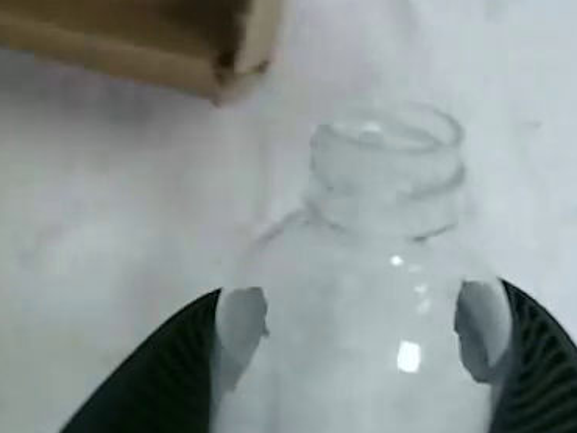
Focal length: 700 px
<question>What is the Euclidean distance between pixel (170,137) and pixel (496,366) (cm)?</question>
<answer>Somewhere around 8.9 cm.</answer>
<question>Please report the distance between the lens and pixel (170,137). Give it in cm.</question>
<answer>16.1 cm, roughly.</answer>
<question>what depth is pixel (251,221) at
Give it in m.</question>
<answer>0.164 m.</answer>
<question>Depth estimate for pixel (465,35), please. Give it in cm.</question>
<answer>14.7 cm, roughly.</answer>
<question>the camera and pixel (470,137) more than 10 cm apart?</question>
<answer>yes</answer>
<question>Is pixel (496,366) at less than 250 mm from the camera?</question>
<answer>yes</answer>
